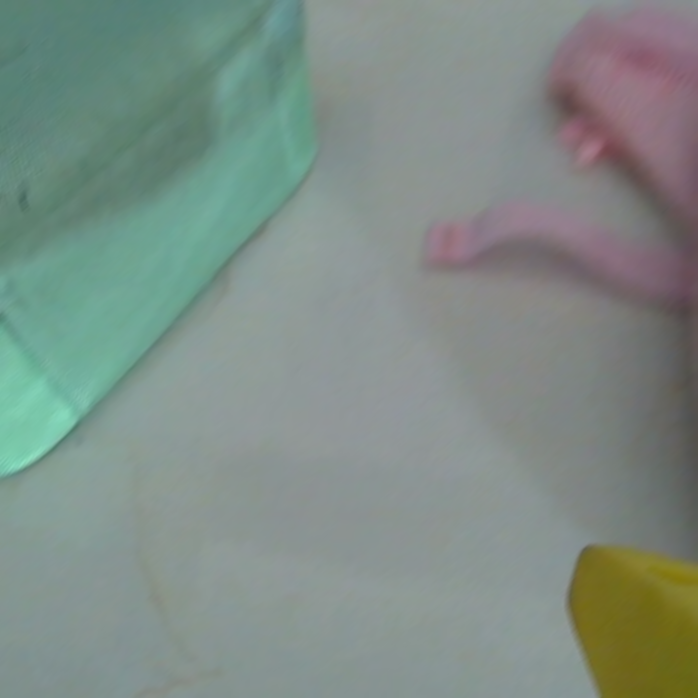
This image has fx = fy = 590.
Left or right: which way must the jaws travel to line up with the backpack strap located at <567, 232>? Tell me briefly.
My answer: right.

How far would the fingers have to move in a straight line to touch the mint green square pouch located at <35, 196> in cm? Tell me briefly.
About 15.1 centimetres straight-line.

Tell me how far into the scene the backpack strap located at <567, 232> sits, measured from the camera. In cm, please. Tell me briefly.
I'd estimate 24.3 centimetres.

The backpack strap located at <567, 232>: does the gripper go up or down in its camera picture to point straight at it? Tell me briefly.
It has to go up to point at the backpack strap located at <567, 232>.

